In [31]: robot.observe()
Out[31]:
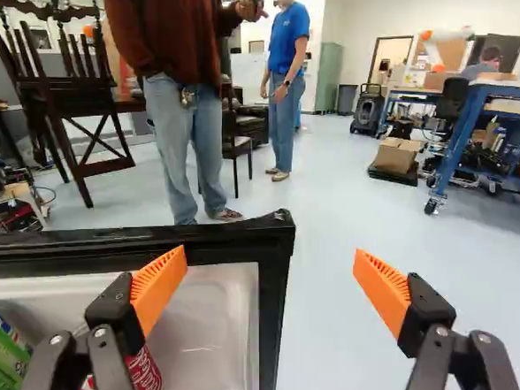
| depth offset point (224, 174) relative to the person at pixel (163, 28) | 136.7 cm |
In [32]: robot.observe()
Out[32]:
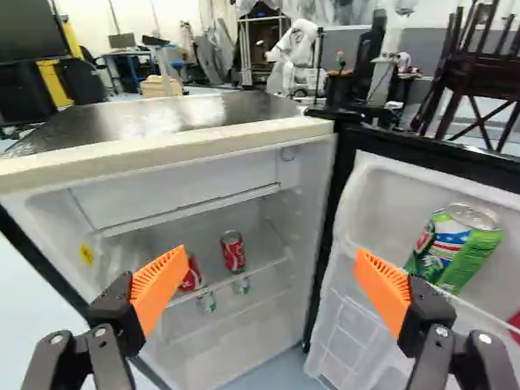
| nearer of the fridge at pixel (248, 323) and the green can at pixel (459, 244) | the green can |
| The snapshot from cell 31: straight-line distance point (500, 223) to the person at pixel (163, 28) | 262.0 cm |
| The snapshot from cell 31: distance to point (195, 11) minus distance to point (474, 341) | 91.3 cm |
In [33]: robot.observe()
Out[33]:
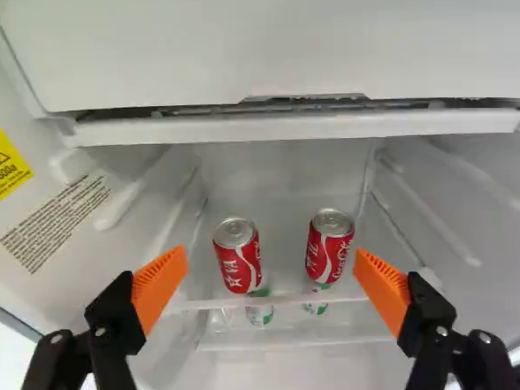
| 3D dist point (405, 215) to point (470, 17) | 31.2 cm |
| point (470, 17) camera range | 10.9 cm |
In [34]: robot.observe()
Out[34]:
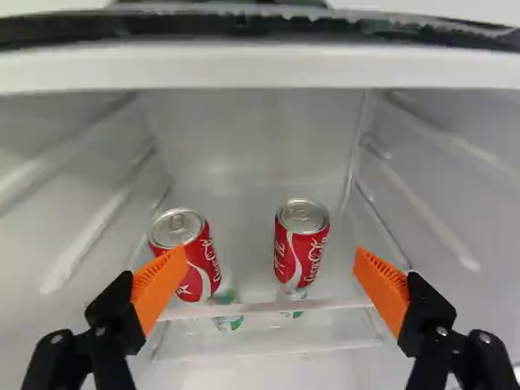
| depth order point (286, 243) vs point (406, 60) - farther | point (286, 243) |
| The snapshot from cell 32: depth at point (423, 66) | 270.8 cm |
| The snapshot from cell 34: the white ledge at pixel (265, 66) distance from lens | 10.2 cm |
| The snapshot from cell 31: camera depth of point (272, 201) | 184.1 cm |
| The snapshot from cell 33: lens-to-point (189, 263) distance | 35.9 cm |
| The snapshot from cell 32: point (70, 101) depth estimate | 412.9 cm |
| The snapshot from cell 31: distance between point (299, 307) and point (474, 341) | 98.7 cm |
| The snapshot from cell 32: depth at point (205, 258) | 64.4 cm |
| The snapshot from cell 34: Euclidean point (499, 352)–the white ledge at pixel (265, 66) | 17.0 cm |
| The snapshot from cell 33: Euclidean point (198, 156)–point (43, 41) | 33.9 cm |
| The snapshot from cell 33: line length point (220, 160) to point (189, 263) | 22.6 cm |
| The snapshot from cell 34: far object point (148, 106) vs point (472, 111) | point (148, 106) |
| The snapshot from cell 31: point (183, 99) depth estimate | 107.6 cm |
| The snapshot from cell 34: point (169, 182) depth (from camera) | 43.0 cm |
